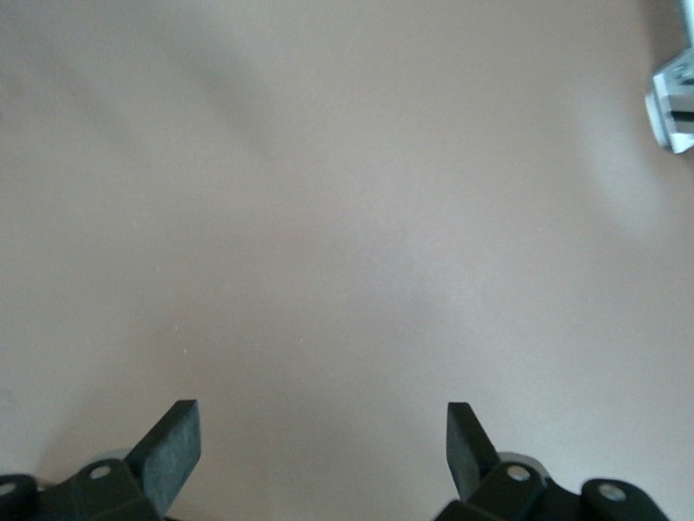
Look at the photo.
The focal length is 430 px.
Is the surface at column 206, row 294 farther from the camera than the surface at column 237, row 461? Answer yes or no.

no

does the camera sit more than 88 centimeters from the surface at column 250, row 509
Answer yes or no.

no

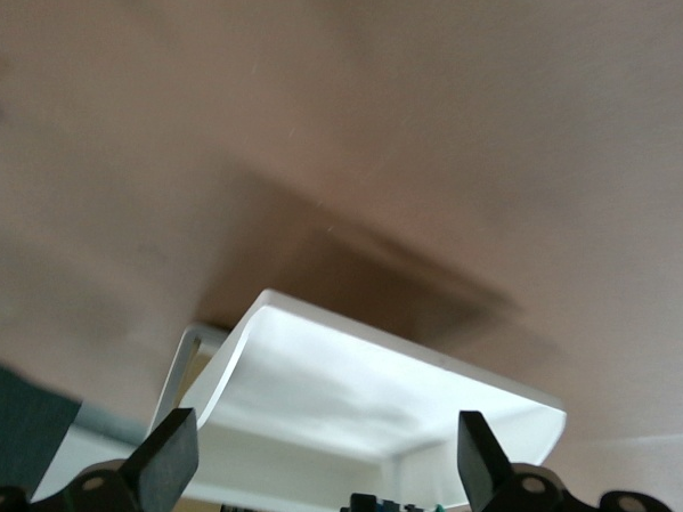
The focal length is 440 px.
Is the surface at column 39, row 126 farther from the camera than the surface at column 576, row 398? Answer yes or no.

no

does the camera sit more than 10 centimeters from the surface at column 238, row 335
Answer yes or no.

yes

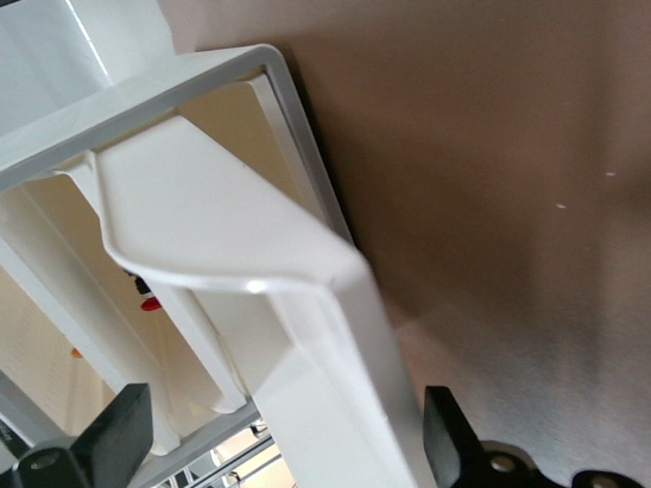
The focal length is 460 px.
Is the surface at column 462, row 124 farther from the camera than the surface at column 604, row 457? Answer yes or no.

no

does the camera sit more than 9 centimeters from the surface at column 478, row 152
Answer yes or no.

yes

